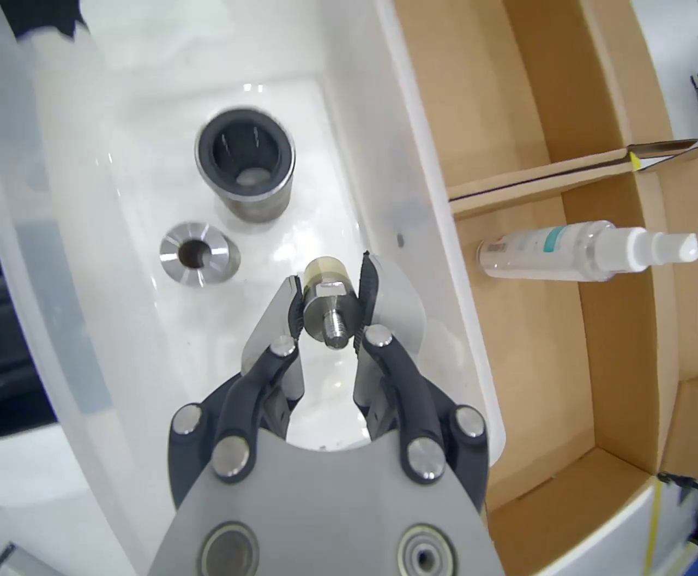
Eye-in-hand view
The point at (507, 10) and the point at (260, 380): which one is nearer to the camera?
the point at (260, 380)
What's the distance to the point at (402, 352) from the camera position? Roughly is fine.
3 inches
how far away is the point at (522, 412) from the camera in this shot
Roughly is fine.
10 inches
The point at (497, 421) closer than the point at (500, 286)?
yes
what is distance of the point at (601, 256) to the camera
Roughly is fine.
6 inches
